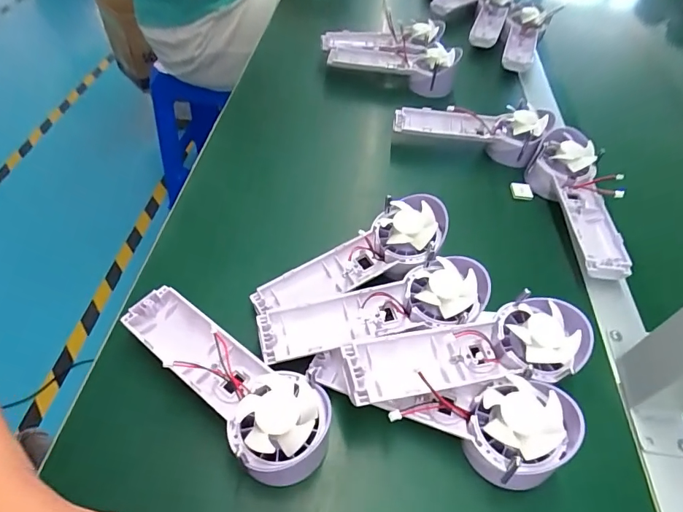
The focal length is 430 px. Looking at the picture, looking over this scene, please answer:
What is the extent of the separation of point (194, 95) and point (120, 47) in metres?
0.460

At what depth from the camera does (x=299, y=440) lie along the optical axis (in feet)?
0.821

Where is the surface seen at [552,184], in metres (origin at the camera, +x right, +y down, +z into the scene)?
(0.221, -0.075, 0.448)

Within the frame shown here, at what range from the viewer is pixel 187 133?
1526 millimetres

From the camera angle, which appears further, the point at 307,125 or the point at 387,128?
the point at 307,125

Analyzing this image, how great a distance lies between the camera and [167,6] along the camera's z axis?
80.8 cm

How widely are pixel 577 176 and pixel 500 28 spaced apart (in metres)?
0.384

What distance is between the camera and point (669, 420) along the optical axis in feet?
1.023

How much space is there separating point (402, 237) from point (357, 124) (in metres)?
0.408

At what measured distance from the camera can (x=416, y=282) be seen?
1.124ft

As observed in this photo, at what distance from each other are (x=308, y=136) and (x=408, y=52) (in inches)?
11.64

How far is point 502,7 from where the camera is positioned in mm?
721

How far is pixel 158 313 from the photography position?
325mm

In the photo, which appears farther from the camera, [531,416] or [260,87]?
[260,87]

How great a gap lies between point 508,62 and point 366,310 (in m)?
0.459

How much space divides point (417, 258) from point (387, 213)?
56 mm

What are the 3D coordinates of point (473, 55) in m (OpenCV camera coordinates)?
(0.212, -0.322, 0.686)

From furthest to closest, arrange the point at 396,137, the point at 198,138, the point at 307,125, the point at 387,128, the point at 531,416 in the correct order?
1. the point at 198,138
2. the point at 307,125
3. the point at 387,128
4. the point at 396,137
5. the point at 531,416

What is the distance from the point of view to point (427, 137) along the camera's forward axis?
0.490 meters

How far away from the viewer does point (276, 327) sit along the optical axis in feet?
1.051

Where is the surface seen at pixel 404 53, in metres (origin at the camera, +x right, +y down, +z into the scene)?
(0.086, -0.276, 0.581)

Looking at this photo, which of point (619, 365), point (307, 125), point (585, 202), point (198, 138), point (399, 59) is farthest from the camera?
point (198, 138)
